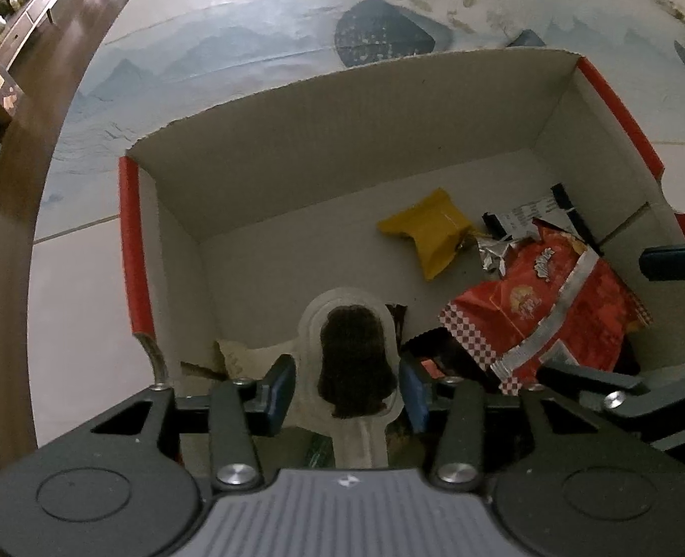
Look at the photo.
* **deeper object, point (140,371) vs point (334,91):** point (140,371)
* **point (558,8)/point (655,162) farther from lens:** point (558,8)
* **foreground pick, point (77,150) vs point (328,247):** point (328,247)
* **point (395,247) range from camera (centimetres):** 24.8
